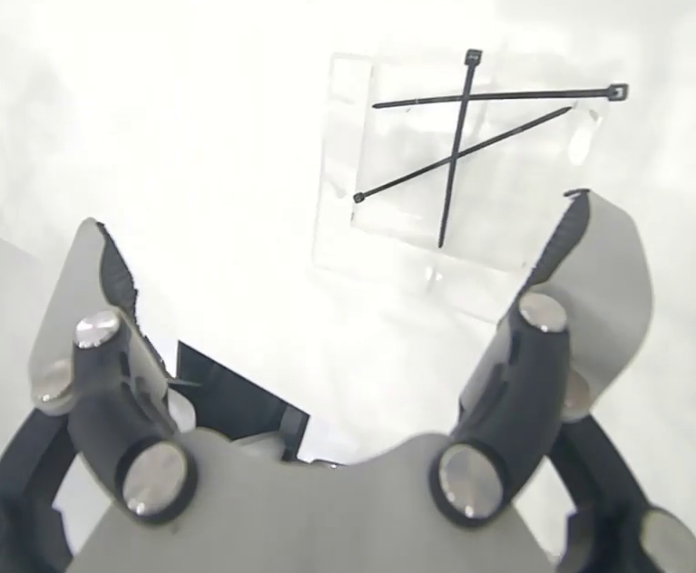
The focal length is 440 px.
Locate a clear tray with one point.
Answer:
(343, 150)

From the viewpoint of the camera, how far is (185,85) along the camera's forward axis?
21.3 cm

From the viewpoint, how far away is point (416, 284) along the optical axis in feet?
0.720

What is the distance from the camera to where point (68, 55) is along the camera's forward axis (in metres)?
0.234

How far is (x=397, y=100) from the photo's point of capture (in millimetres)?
175

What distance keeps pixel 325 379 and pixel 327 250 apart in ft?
0.302

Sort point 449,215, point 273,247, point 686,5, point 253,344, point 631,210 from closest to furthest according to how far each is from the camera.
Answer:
point 686,5
point 631,210
point 449,215
point 273,247
point 253,344

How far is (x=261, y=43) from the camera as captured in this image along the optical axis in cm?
18.4

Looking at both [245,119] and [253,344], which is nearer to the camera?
[245,119]

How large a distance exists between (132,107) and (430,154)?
191 mm

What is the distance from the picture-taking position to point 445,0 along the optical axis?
5.80 inches

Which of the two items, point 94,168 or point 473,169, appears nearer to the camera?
point 473,169

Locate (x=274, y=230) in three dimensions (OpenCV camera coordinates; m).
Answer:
(-0.042, -0.036, 0.239)

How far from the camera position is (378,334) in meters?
0.245

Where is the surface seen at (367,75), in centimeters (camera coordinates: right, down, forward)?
(1.1, -9.9, 17.4)

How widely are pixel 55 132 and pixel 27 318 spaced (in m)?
2.227

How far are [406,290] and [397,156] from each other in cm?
7.2

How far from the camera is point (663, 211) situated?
0.529ft
